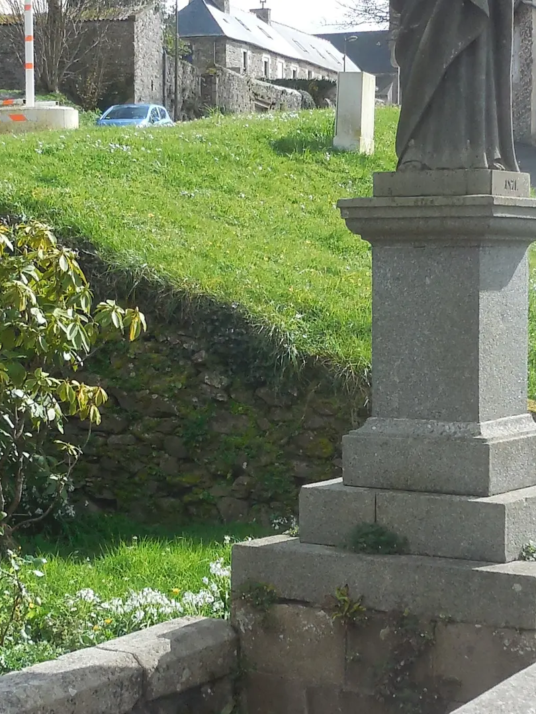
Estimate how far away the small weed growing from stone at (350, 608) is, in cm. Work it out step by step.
Endpoints: (345, 584), (345, 626)
Physical span ≈ 16.8 cm
Apparent span = 626 - 584 = 42 px
Focal length ≈ 1150 px
Depth = focal length × physical span / apparent span = 1150 × 16.8 / 42 = 460.0 cm
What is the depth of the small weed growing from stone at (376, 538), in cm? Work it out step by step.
Endpoints: (346, 542), (407, 545)
Physical span ≈ 24.4 cm
Apparent span = √((407 - 346)² + (545 - 542)²) = 61 px
Depth = focal length × physical span / apparent span = 1150 × 24.4 / 61 = 460.0 cm
